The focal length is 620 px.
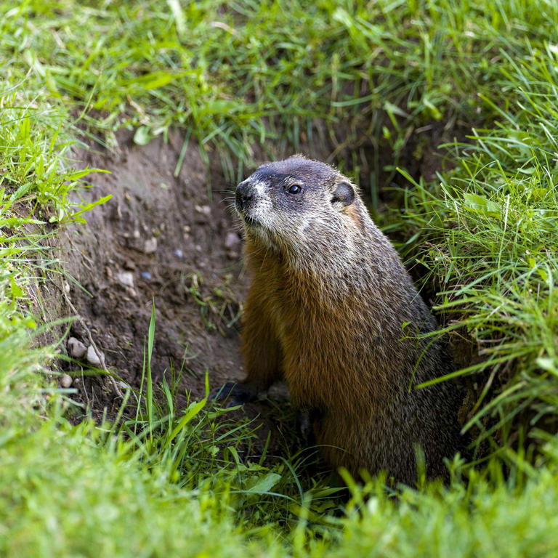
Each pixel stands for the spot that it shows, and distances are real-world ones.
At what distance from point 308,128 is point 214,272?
163cm

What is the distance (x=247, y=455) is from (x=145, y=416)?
2.43 feet

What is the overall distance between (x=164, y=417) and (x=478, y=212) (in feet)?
7.60

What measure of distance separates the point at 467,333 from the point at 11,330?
2485mm

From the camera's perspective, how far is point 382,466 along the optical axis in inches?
160

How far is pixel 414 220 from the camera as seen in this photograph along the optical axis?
186 inches

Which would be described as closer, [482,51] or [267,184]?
[267,184]

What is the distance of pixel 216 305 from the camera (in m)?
5.36

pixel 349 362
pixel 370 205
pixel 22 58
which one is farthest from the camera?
pixel 370 205

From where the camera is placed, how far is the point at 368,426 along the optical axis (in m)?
4.08

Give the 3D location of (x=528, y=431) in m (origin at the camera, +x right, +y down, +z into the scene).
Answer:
(1.22, 0.74, 3.01)

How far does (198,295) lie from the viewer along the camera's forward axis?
5.30 meters

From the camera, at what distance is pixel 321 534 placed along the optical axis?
358 centimetres

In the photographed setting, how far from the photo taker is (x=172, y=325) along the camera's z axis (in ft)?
16.2

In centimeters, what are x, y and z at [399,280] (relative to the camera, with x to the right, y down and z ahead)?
(83, 1, 424)

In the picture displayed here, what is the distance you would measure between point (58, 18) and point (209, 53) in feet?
4.66

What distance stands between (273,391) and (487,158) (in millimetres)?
2500

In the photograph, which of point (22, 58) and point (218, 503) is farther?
point (22, 58)

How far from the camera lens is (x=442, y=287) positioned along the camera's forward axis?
4.03 m

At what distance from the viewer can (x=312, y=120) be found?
5859 millimetres

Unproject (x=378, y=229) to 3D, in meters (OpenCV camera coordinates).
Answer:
(0.72, -0.36, 4.47)

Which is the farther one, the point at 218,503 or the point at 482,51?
the point at 482,51

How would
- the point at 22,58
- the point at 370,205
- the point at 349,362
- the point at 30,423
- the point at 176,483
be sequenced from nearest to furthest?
the point at 30,423
the point at 176,483
the point at 349,362
the point at 22,58
the point at 370,205
